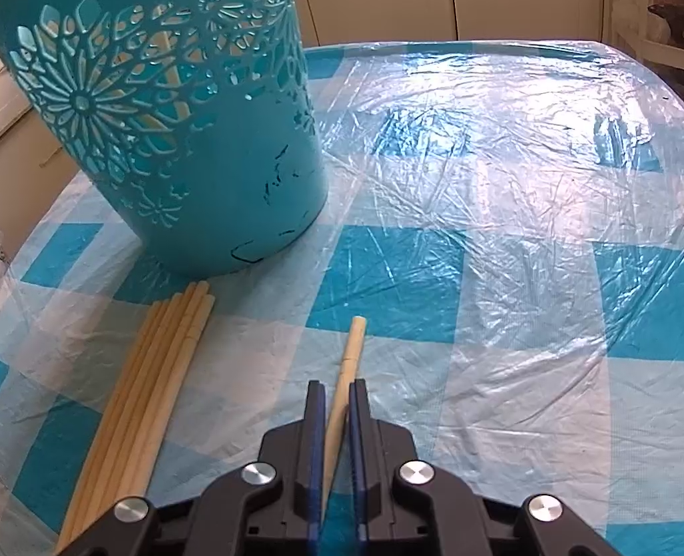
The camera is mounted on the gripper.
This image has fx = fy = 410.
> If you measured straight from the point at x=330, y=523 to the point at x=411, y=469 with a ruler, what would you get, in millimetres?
43 mm.
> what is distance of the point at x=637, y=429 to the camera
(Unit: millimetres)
97 mm.
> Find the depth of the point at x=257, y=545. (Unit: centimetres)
6.4 cm.
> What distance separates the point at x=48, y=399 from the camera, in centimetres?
15.2 cm.
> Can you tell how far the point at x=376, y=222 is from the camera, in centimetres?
18.2 cm.
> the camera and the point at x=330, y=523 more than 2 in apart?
Yes.
